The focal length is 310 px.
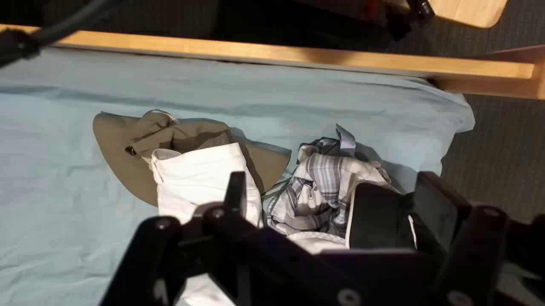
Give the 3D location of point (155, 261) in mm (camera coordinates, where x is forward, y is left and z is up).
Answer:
(90, 34, -31)

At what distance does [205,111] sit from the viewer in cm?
58.5

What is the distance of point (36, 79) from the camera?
1.926 feet

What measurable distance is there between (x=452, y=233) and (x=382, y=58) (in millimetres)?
348

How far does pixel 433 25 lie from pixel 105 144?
3.913ft

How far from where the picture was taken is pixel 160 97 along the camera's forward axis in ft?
1.912

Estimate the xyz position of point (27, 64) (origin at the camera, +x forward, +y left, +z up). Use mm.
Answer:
(577, 455, 165)

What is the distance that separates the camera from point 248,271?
3.79 inches

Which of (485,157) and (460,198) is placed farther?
(485,157)

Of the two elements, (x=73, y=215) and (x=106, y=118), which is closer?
(x=106, y=118)

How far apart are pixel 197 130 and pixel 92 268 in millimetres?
411

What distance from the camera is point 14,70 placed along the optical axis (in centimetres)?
58.1

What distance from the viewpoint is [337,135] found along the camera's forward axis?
577mm

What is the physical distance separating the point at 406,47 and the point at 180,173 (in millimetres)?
1044

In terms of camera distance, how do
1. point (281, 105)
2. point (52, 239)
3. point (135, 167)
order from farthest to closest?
point (52, 239) → point (135, 167) → point (281, 105)

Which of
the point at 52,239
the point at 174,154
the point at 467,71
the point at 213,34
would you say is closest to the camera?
the point at 467,71

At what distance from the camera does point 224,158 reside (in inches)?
20.84

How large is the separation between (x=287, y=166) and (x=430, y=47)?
94.2cm

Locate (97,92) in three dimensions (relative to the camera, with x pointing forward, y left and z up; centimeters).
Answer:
(58.8, 33.3, 11.7)

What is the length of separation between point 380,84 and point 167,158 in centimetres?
39.6

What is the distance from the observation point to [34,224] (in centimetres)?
66.8

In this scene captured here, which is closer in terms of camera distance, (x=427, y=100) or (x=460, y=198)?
(x=460, y=198)

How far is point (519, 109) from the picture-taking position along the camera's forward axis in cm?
127.4
